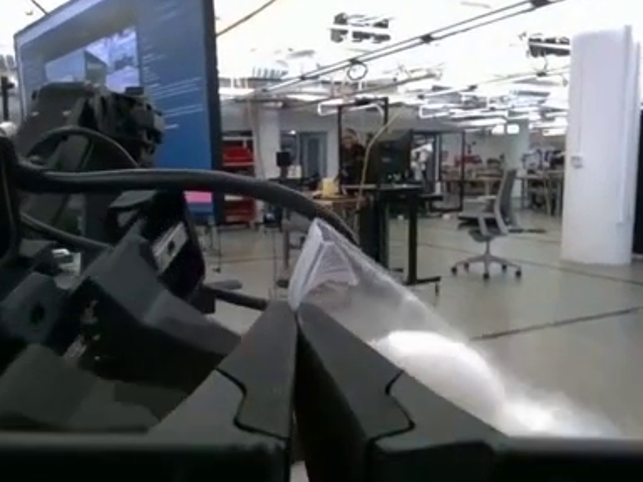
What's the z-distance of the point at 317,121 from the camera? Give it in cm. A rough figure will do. 591 cm
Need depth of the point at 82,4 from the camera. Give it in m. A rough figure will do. 0.93 m
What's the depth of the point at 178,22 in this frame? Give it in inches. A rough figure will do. 30 in
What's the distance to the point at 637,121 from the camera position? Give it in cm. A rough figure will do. 567 cm
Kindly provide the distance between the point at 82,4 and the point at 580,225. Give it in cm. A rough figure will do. 580 cm
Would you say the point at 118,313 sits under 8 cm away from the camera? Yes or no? no
